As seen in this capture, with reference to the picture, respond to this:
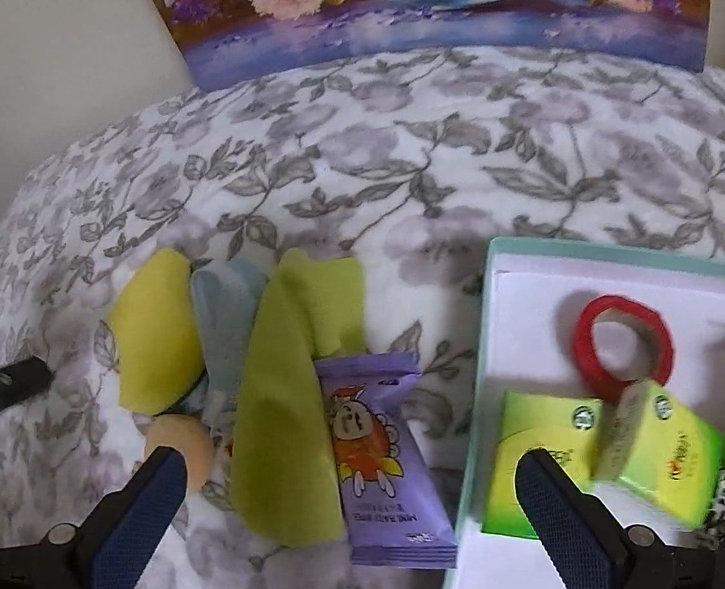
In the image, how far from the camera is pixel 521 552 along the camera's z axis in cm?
14.6

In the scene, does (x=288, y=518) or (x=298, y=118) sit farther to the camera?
(x=298, y=118)

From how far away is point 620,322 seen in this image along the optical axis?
0.182 metres

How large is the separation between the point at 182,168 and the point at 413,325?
29.0 cm

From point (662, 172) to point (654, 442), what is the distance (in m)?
0.207

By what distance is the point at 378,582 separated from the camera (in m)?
0.156

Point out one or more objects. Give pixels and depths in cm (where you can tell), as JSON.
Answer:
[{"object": "red ring", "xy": [621, 347]}, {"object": "purple packet", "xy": [389, 460], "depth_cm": 14.5}]

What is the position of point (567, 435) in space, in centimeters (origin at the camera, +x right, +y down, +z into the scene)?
(8.8, 5.8, 14.6)

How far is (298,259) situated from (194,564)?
0.193 meters

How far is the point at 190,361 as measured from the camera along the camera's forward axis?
20.7cm

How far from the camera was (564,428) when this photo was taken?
0.485ft

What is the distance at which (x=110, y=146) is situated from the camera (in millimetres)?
455

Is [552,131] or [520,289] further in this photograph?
[552,131]

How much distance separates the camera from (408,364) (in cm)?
15.7

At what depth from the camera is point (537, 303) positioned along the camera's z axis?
7.93 inches

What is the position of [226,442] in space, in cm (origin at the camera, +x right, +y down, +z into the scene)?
(-7.7, 8.3, 20.6)

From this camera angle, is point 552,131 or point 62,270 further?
point 62,270

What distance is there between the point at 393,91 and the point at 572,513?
1.133ft
